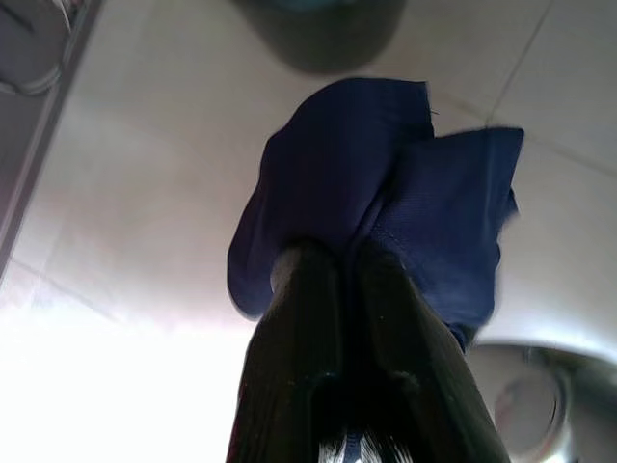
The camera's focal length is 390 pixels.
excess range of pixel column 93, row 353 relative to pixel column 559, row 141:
14.5 centimetres
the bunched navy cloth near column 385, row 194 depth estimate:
10.2 centimetres
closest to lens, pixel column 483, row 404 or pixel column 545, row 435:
pixel column 483, row 404
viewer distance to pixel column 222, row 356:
65.6 centimetres
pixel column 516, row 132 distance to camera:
13.4 centimetres
